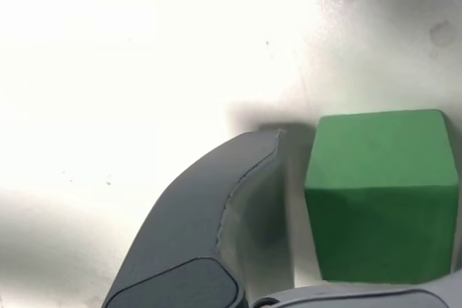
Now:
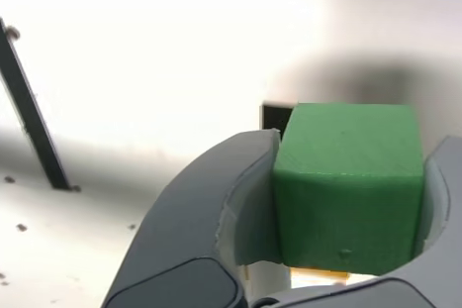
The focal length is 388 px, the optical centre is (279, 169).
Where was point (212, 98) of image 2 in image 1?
[59, 299]
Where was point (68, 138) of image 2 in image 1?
out of view
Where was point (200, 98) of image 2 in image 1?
[47, 295]
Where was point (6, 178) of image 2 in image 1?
out of view
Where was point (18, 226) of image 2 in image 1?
out of view
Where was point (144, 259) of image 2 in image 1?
on the gripper
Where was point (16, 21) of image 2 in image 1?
out of view
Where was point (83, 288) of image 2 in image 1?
out of view
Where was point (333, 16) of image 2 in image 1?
hidden
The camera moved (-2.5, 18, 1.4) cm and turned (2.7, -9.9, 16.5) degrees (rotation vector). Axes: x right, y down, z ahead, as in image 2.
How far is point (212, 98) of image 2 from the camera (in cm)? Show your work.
Same point in image 1: (59, 299)
Lens distortion: small
With the camera's turn undone = (59, 299) rotated by (-2.7, 9.9, -16.5) degrees = (181, 355)
Parallax in y = 355 - 98 = 257 px
Pixels from centre = 355 - 169 = 186 px
Depth = (focal length · move down - pixels from centre · move ahead) / parallax = (388 · 18 - 186 · 1.4) / 257 = (6984 - 260.4) / 257 = 6723.6 / 257 = 26.2 cm
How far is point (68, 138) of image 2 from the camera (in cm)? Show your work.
Same point in image 1: out of view, so can't triangulate
Depth ≈ 30.1 cm
